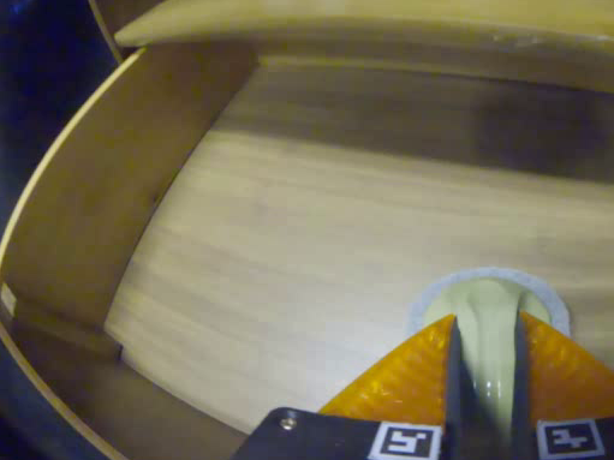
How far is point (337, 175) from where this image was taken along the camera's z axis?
0.263 m

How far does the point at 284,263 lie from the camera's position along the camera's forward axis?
0.246 m

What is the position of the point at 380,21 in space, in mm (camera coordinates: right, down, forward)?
(22, -96, 138)

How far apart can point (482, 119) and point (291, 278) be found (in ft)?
0.581

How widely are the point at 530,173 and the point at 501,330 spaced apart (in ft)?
0.432

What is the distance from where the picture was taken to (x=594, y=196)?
0.182 metres

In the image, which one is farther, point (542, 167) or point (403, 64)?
point (403, 64)

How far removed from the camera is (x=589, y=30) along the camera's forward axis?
0.318 ft

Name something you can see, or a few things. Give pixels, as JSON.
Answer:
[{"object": "open wooden drawer", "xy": [71, 205]}]

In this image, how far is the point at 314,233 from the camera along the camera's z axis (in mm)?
247

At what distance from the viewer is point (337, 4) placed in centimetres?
15.8

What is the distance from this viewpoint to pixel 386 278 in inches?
8.43

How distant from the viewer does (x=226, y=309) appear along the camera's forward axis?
0.813ft

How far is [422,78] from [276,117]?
126 millimetres

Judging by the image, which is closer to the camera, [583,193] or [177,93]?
[583,193]

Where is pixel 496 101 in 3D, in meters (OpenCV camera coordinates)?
(0.133, -0.108, 0.246)

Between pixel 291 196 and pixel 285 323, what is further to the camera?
pixel 291 196

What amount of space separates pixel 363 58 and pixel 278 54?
0.094 metres
